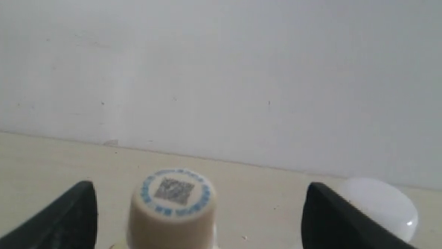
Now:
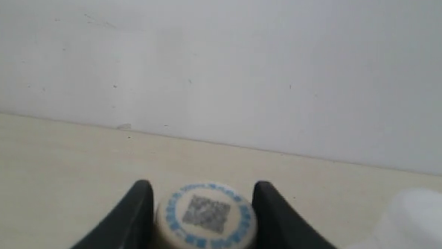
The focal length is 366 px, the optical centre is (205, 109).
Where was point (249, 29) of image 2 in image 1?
[230, 50]
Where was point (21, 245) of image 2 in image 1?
out of view
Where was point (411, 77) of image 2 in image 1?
[379, 95]
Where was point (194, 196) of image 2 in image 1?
[165, 178]
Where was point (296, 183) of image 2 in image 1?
[275, 196]
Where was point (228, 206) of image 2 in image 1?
[193, 185]
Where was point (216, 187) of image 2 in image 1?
[184, 171]
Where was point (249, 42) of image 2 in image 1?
[230, 61]
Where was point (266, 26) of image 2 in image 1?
[245, 47]
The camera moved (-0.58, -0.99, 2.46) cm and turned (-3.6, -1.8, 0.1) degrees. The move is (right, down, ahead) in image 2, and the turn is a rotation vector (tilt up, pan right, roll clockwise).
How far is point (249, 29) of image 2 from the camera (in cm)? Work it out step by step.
In image 1: (230, 50)
Lens distortion: small
With the camera's turn undone = (230, 50) rotated by (3.6, 1.8, -0.1) degrees = (242, 26)
Parallax in x = 242 − 249 = -7 px, too small to triangulate
Depth ≈ 41.8 cm
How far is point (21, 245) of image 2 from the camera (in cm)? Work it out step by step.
In image 1: out of view, so can't triangulate
Depth ≈ 33.6 cm
